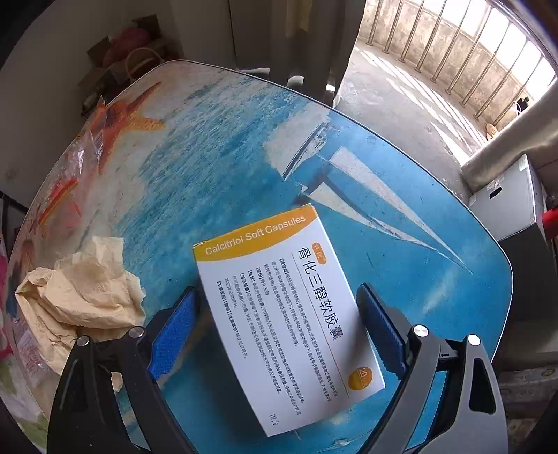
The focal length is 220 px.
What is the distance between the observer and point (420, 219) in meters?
0.152

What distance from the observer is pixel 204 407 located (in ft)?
0.363

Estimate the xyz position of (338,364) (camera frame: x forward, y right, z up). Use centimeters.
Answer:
(9.1, 3.1, -6.7)

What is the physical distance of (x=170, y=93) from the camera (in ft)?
0.659

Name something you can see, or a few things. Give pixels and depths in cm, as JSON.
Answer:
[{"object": "glossy seaside-print table", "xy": [401, 196], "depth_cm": 15.8}]

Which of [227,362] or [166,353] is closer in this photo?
[166,353]

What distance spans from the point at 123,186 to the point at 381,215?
0.746 feet

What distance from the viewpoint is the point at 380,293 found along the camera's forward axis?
0.136 meters

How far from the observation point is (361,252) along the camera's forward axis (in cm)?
14.4

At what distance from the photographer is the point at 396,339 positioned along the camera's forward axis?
69mm

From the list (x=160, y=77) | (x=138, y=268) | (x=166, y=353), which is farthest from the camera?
(x=160, y=77)

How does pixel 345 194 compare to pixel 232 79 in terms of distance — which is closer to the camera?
pixel 345 194

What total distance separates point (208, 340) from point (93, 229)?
15.1 centimetres

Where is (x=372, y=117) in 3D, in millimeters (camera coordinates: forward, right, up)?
(780, 418, 499)

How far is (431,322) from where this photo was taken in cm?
12.7

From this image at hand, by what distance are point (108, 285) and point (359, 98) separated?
109.5cm

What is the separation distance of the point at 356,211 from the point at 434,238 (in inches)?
3.01

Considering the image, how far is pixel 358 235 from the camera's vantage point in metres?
0.148
